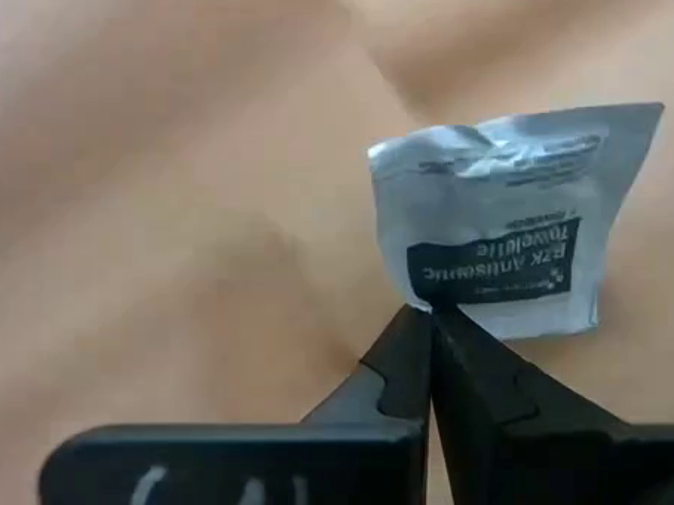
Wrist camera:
### With an aperture of 100 millimetres, is the gripper wide enough for the packet? (yes/no)
yes

### Considering only the vertical axis of the image, is the packet down or up from the dark label?
up

